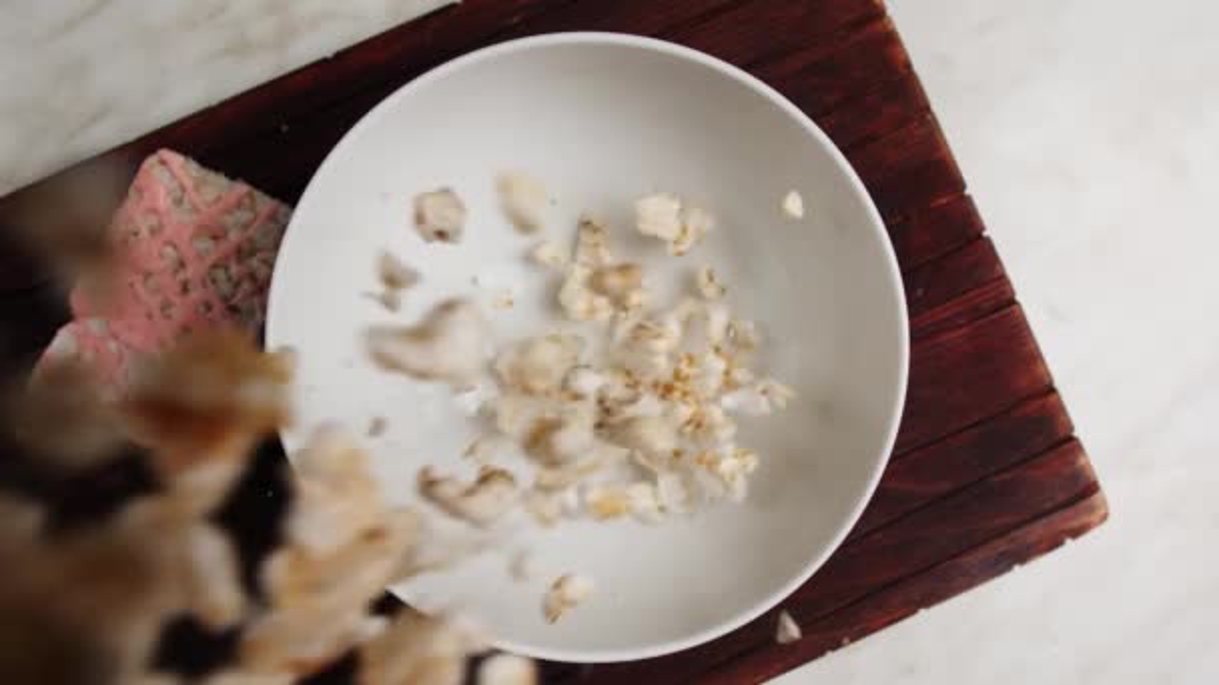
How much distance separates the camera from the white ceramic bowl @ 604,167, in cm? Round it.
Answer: 64cm or so.
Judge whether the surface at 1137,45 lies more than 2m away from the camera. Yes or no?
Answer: no
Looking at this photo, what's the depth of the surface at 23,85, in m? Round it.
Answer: 0.70m, roughly.
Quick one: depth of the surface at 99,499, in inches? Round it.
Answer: Around 24in.
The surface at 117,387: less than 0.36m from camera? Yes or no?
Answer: no
